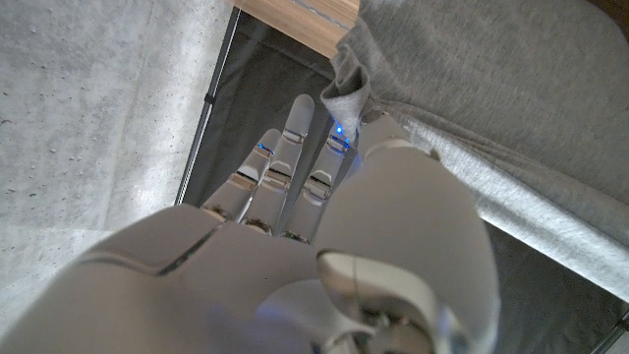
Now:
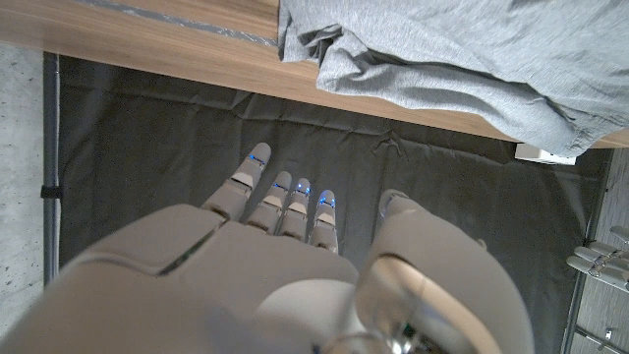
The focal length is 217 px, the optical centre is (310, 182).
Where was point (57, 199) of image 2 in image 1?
[211, 104]
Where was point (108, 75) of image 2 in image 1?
[264, 31]
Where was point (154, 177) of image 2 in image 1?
[269, 112]
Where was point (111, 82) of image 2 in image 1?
[264, 36]
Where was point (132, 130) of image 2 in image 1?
[266, 74]
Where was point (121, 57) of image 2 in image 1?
[280, 24]
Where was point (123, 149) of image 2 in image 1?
[256, 86]
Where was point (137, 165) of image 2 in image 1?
[261, 100]
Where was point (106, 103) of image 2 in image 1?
[257, 50]
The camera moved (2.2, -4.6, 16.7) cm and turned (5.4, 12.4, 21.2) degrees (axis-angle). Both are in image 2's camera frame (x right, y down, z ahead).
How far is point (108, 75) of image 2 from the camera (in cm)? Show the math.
Match in image 1: (264, 31)
Lens distortion: small, but non-square pixels can throw off triangulation
Estimated depth ≈ 47.0 cm
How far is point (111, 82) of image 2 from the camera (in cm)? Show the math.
Match in image 1: (264, 36)
Lens distortion: small, but non-square pixels can throw off triangulation
Estimated depth ≈ 47.1 cm
